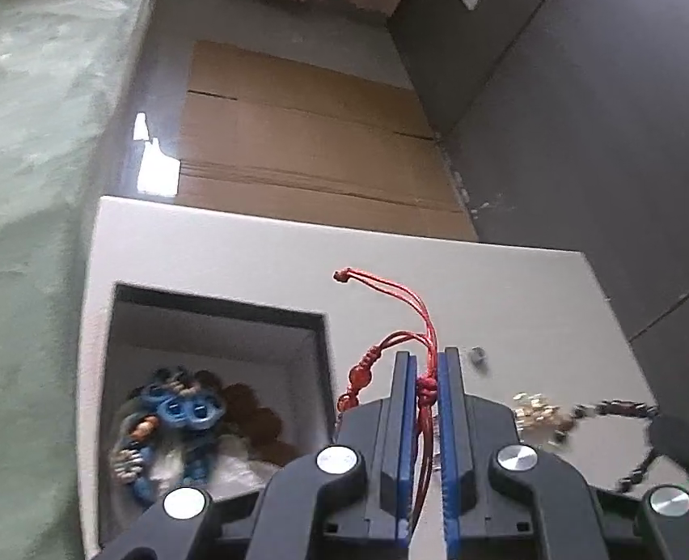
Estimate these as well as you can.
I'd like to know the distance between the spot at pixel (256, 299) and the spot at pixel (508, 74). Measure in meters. approx. 1.02 metres
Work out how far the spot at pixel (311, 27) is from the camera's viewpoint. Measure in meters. approx. 1.46 metres
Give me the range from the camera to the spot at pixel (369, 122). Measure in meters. approx. 1.27 metres
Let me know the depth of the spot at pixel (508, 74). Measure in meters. approx. 1.08 metres
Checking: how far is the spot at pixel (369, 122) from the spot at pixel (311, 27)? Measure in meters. approx. 0.48 metres
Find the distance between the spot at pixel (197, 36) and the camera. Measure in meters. approx. 1.21 metres
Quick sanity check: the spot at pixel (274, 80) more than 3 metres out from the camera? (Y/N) N
